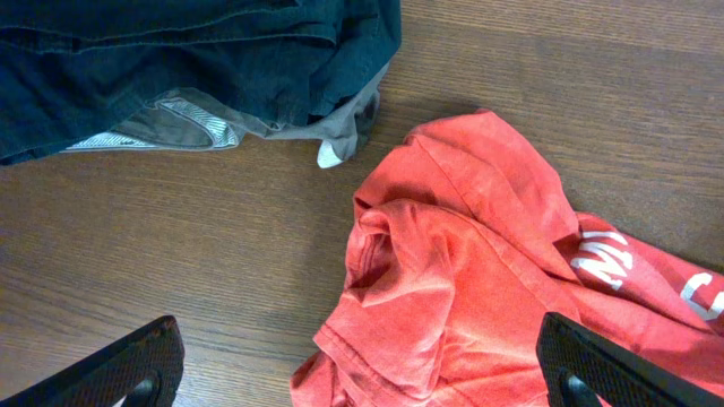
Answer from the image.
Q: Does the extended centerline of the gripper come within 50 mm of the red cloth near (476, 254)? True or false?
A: False
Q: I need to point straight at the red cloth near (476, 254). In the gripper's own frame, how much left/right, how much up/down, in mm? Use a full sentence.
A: The in-plane displacement from the gripper axis to the red cloth near (476, 254) amounts to 70 mm right and 54 mm down.
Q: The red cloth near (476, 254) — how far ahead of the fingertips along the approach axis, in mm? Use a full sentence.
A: The along-axis distance from the fingertips to the red cloth near (476, 254) works out to 117 mm.
